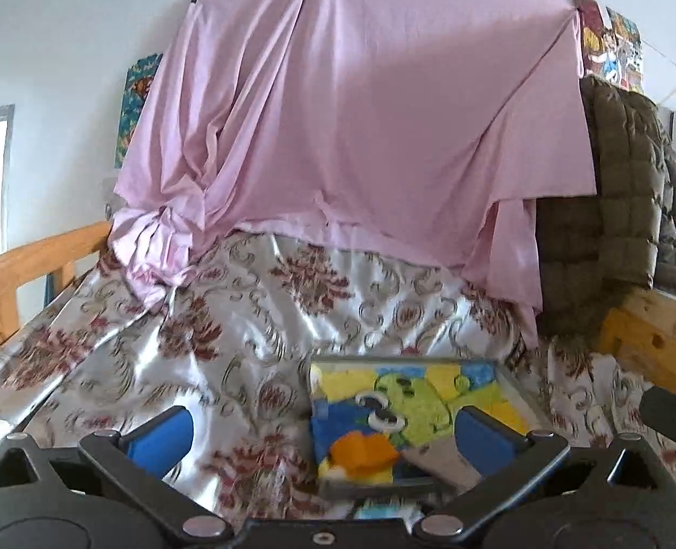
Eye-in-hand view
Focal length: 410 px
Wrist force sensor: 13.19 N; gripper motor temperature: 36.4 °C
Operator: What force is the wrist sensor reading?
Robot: 13.19 N
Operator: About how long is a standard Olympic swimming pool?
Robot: 50 metres
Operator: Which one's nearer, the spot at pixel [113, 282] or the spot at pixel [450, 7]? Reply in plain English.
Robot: Looks like the spot at pixel [113, 282].
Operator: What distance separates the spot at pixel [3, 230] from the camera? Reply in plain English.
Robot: Around 44.1 inches.
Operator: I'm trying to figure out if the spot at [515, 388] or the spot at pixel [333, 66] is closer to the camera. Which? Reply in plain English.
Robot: The spot at [515, 388] is closer.
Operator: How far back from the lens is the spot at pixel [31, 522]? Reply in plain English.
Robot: It's about 1.7 inches away.
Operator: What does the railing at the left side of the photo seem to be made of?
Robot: It seems to be made of wood.
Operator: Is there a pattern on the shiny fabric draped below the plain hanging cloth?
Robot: Yes, there is
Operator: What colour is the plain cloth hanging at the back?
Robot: Pink
